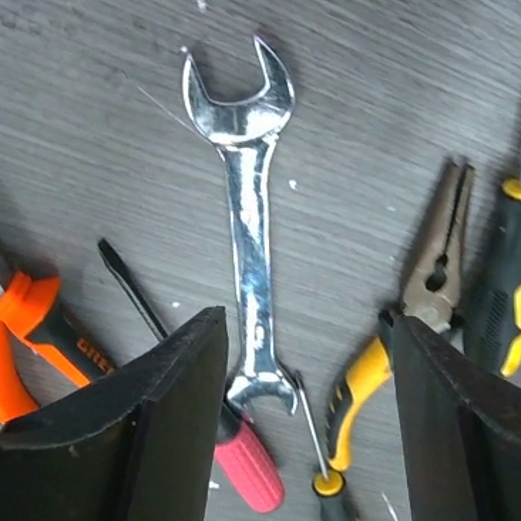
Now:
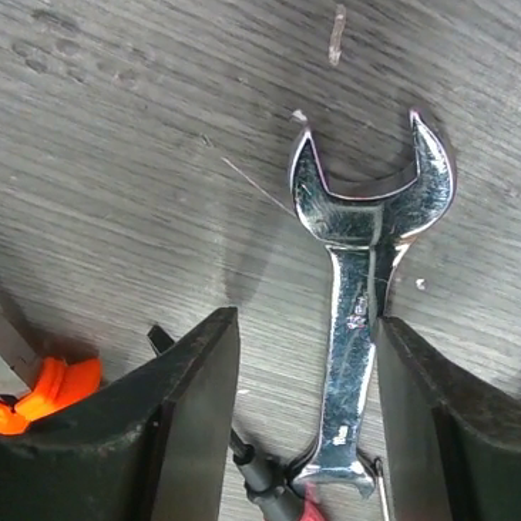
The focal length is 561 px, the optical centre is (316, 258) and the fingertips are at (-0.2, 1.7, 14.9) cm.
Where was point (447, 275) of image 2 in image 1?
[311, 175]
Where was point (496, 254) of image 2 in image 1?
[342, 154]
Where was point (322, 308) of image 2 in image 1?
[224, 213]
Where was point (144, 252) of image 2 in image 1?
[89, 171]
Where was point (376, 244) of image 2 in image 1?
[249, 141]
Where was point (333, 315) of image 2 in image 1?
[231, 215]
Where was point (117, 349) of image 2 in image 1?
[73, 267]
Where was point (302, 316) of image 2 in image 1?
[211, 222]
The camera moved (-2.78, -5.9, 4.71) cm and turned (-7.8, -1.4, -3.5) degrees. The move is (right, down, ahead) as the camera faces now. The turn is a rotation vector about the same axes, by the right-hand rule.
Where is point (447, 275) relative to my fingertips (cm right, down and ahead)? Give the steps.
Same point in image 1: (311, 175)
Lens distortion: small
Without the rotation = (311, 175) rotated by (7.8, 1.4, 3.5) degrees = (332, 95)
Disparity in y = 95 - 275 = -180 px
Pixels from centre = 95 - 258 = -163 px
Depth = (focal length × move down - pixels from centre × move ahead) / disparity = (561 × (-5.9) - (-163) × 4.71) / (-180) = (-3309.9 - (-767.73)) / (-180) = -2542.17 / (-180) = 14.1 cm
Right of the camera = (x - centre x) × depth / focal length = (447 - 316) × 14.1 / 561 = 3.3 cm
Down from the camera = (y - centre y) × depth / focal length = (275 - 258) × 14.1 / 561 = 0.4 cm
From the fingertips = (right, down, depth) - fingertips = (3.3, 0.4, 14.1) - (-0.2, 1.7, 14.9) = (3.5, -1.3, -0.8) cm
Between the fingers? maybe
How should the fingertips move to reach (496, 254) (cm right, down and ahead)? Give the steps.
Same point in image 1: (342, 154)
Lens distortion: small
Without the rotation = (342, 154) rotated by (7.8, 1.4, 3.5) degrees = (366, 75)
Disparity in y = 75 - 254 = -179 px
Pixels from centre = 75 - 258 = -183 px
Depth = (focal length × move down - pixels from centre × move ahead) / disparity = (561 × (-5.9) - (-183) × 4.71) / (-179) = (-3309.9 - (-861.93)) / (-179) = -2447.97 / (-179) = 13.7 cm
Right of the camera = (x - centre x) × depth / focal length = (496 - 316) × 13.7 / 561 = 4.4 cm
Down from the camera = (y - centre y) × depth / focal length = (254 - 258) × 13.7 / 561 = -0.1 cm
From the fingertips = (right, down, depth) - fingertips = (4.4, -0.1, 13.7) - (-0.2, 1.7, 14.9) = (4.6, -1.8, -1.2) cm
Between the fingers? no
